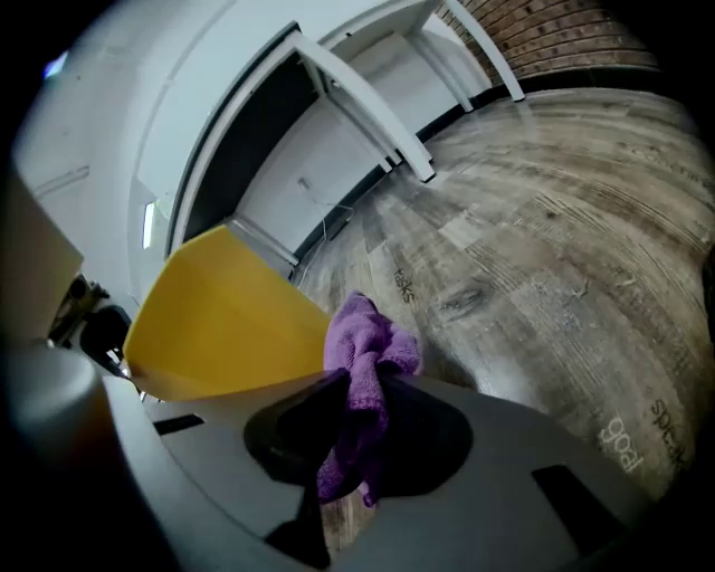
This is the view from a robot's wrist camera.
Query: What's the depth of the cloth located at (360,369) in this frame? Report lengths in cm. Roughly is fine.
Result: 10 centimetres.
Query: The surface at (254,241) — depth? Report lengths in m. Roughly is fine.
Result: 1.26 metres.
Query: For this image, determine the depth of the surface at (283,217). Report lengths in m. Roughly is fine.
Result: 1.27 metres.
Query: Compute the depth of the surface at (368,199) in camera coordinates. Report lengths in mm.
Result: 1032 millimetres.
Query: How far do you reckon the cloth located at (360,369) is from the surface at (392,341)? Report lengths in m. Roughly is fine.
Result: 0.03 metres.
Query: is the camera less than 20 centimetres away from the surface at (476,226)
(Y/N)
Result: N.
